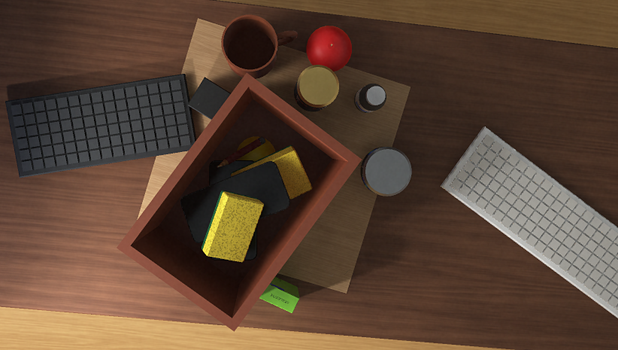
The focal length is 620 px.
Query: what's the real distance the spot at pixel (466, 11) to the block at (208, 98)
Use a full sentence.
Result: distance from the spot at pixel (466, 11) to the block at (208, 98) is roughly 49.1 in
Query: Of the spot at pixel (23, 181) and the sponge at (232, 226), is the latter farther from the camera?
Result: No
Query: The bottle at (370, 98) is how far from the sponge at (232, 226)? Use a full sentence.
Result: distance from the sponge at (232, 226) to the bottle at (370, 98) is roughly 12.0 in
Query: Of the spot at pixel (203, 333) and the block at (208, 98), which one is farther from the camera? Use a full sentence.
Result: Comparing the spot at pixel (203, 333) and the block at (208, 98), the more distant object is the spot at pixel (203, 333).
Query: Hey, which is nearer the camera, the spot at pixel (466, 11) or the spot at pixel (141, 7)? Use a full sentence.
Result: In this photo, of the spot at pixel (466, 11) and the spot at pixel (141, 7), the one closer to the camera is the spot at pixel (141, 7).
